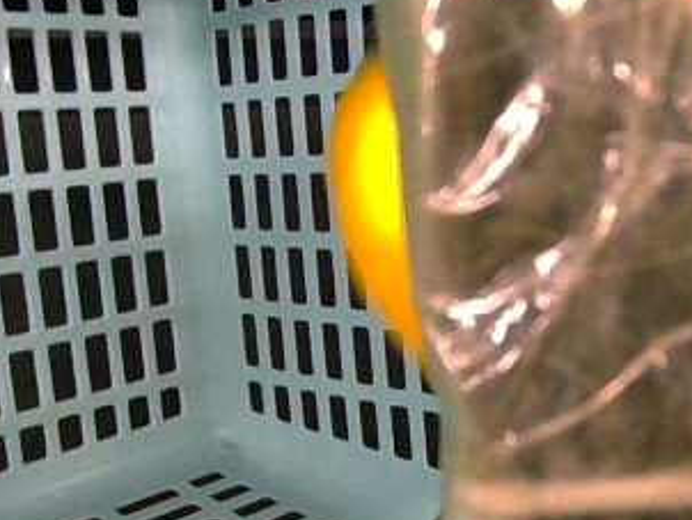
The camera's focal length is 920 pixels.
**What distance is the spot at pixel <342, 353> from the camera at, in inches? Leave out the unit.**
13.2

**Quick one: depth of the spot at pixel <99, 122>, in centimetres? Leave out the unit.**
32.6

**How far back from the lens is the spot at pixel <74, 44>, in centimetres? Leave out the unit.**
32.4

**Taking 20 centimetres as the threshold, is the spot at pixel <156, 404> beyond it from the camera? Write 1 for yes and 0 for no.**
1

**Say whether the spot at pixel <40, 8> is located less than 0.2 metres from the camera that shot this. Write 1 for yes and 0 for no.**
0

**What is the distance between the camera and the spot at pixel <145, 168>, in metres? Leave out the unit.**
0.337

